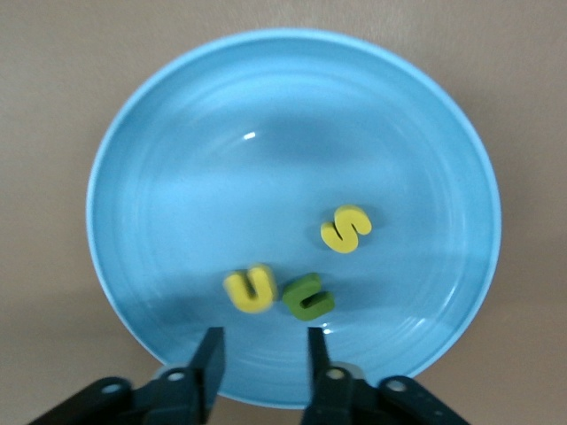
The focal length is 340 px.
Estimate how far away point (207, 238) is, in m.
0.185
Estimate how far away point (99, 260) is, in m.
0.171
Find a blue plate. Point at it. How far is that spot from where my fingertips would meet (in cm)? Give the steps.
Where the fingertips would meet: at (264, 346), depth ≈ 16.4 cm
Blue plate: at (134, 159), depth ≈ 16.3 cm
Forward = object depth - fingertip depth = 16.3 - 16.4 = -0.1 cm
Right of the fingertips ≈ -6.2 cm
Down from the fingertips ≈ -8.9 cm
Total distance = √(forward² + right² + down²) = √((-0.1)² + (-6.2)² + (-8.9)²) = 10.8 cm
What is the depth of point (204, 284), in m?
0.194
